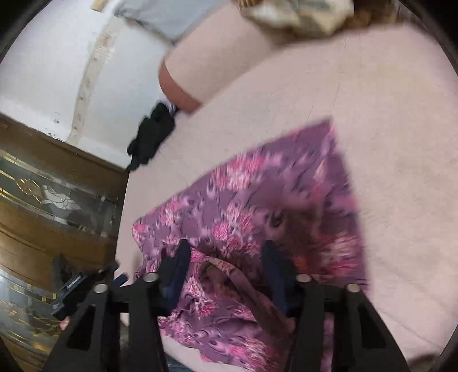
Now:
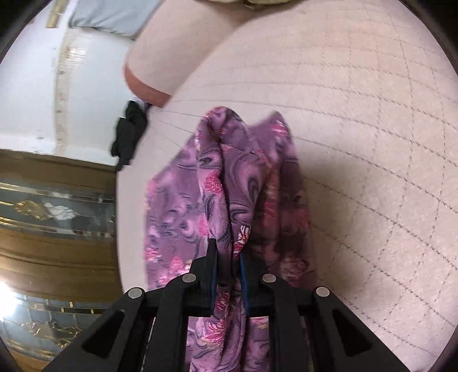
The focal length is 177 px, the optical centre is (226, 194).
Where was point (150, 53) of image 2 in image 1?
[192, 58]
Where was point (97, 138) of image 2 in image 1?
[112, 134]
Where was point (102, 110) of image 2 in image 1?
[123, 106]
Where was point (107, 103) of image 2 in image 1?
[130, 101]
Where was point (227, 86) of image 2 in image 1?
[285, 107]
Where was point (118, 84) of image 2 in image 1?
[146, 83]
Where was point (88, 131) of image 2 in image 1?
[104, 125]
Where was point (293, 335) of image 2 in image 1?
on the gripper
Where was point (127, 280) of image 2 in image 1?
hidden
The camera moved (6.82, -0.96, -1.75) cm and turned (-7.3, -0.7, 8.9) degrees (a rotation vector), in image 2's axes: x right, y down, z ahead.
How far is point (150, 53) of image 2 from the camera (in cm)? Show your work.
In image 1: (192, 58)
Lens distortion: too large to triangulate
Depth by eye ≈ 39.0 cm
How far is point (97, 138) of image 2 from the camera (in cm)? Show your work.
In image 1: (112, 134)
Lens distortion: too large to triangulate
Depth by eye ≈ 97.5 cm
